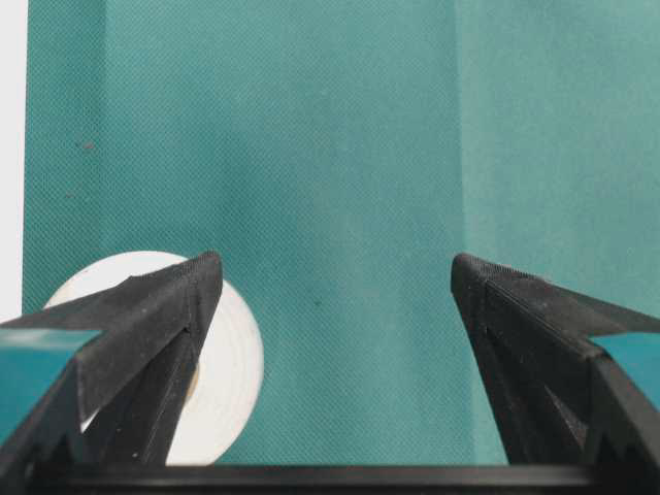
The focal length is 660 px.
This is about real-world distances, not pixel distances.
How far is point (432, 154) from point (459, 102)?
23mm

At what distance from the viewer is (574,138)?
251 millimetres

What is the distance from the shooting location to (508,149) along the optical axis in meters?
0.249

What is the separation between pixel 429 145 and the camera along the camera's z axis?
24.8cm

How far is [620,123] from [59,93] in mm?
213

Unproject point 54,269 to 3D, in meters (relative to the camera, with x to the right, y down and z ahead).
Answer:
(-0.095, 0.010, 0.235)

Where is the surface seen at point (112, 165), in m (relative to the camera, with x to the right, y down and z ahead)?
(-0.076, -0.028, 0.241)

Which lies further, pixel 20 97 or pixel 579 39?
pixel 579 39

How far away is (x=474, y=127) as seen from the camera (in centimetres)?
25.0

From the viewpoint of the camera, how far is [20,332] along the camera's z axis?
105 mm

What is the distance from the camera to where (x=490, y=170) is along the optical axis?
248 millimetres

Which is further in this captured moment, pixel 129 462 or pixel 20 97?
pixel 20 97

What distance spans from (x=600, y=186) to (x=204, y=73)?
15.6 cm

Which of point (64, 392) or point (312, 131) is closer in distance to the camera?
point (64, 392)

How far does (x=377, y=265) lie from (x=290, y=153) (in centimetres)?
5.3

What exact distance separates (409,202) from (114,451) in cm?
15.1

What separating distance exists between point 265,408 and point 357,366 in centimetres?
3.6

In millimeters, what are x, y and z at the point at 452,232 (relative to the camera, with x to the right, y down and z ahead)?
(50, -4, 244)

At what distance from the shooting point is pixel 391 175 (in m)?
0.246

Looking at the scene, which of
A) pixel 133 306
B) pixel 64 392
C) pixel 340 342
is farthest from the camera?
pixel 340 342

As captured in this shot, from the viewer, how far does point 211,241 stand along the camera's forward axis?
0.785ft

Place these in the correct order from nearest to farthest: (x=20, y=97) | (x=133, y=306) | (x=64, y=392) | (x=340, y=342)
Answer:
(x=64, y=392) → (x=133, y=306) → (x=20, y=97) → (x=340, y=342)

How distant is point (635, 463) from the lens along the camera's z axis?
0.082m
